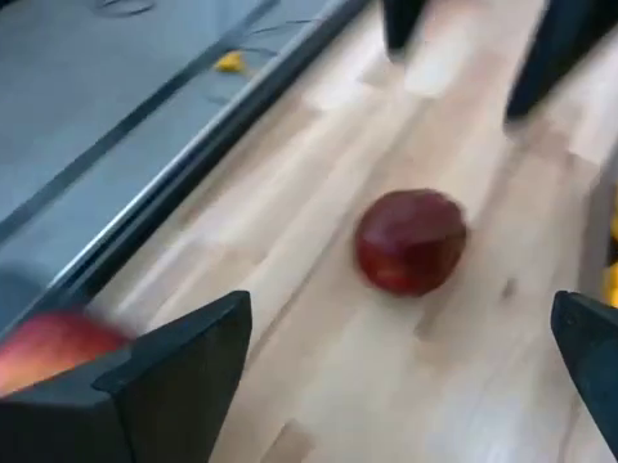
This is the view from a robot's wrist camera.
Operator: If air were blown at the dark red apple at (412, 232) from the outside inward toward the photo's middle, which way would the dark red apple be pushed, left or right? Answer in JSON.
Robot: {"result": "left"}
Operator: For someone facing the lens head-on, which arm, left or right, would have to reach across their body to touch the dark red apple? Answer in JSON.
Robot: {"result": "right"}
